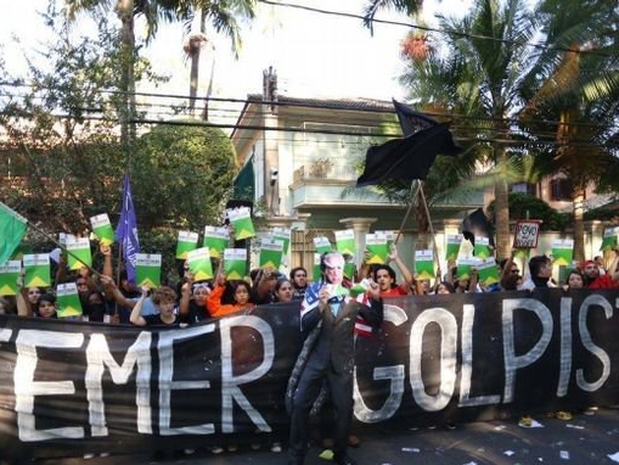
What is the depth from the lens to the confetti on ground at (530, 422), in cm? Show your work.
Edges: (517, 423), (542, 425)
Real span across the line of sight ≈ 23.5 cm
Span in pixels = √((542 - 517)² + (425 - 423)²) = 25 px
Focal length ≈ 590 px
Distance = focal length × real span / span in pixels = 590 × 23.5 / 25 = 554.6 cm
